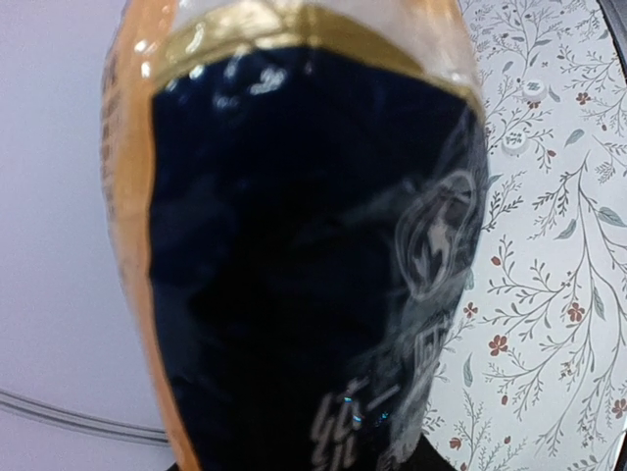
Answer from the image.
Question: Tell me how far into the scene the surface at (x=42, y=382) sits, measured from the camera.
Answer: 45.3 cm.

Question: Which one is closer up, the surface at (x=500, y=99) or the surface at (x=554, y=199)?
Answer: The surface at (x=554, y=199).

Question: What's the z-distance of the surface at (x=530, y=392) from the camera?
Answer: 21.7 cm.

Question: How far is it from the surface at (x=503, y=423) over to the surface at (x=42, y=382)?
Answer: 73.0 cm.

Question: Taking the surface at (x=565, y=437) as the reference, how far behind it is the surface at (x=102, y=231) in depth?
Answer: 37.7 cm.

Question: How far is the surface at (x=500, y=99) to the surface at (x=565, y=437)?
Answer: 37.6 cm.

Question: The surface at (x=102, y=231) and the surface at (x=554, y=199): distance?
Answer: 69.8 cm.

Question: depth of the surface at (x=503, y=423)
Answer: 22.1 cm.

